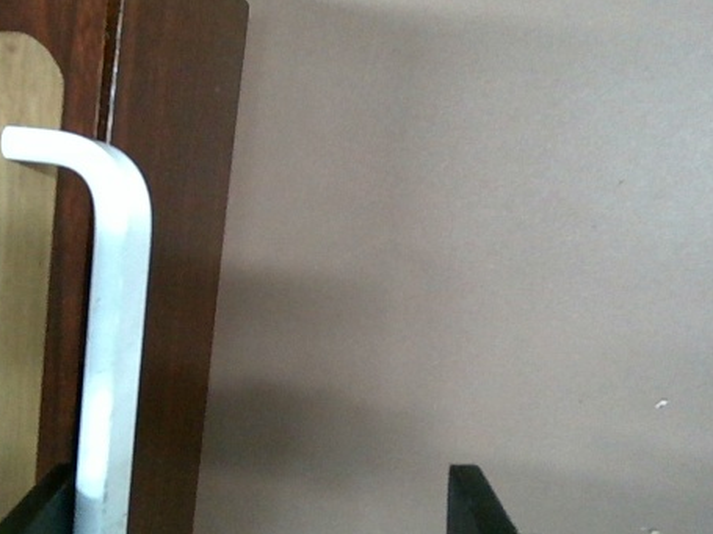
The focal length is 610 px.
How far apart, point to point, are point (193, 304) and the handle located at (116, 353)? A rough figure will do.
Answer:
121 millimetres
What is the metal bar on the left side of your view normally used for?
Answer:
It is normally gripped to pull or push a door open or closed.
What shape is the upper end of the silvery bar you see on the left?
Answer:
Bent over in a rounded curve
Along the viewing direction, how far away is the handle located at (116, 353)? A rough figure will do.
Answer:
135 millimetres
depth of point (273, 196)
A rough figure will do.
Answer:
281 millimetres
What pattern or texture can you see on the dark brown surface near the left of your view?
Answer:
It has a wood-grain look with fine streaks running along it.
